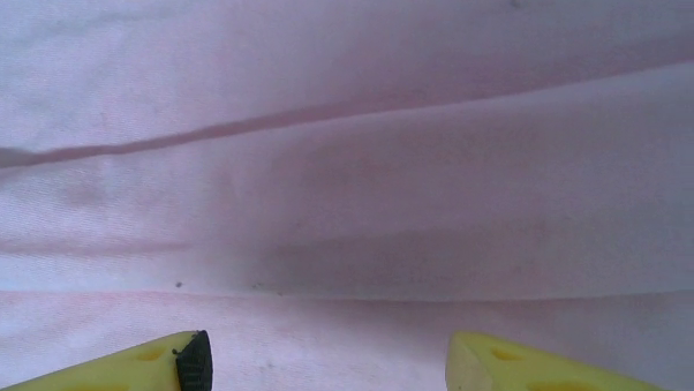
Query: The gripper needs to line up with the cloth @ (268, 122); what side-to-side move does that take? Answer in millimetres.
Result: My estimate is 16 millimetres left.
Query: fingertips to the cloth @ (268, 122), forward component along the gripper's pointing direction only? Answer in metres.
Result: Still 0.049 metres.
